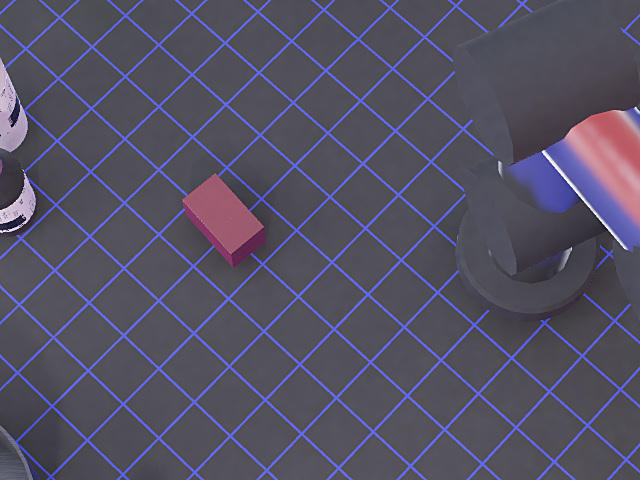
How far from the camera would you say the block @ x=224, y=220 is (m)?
1.60m

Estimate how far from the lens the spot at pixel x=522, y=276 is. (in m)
1.57m

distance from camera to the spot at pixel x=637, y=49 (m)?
1.70m

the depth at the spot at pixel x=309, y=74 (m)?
1.69m

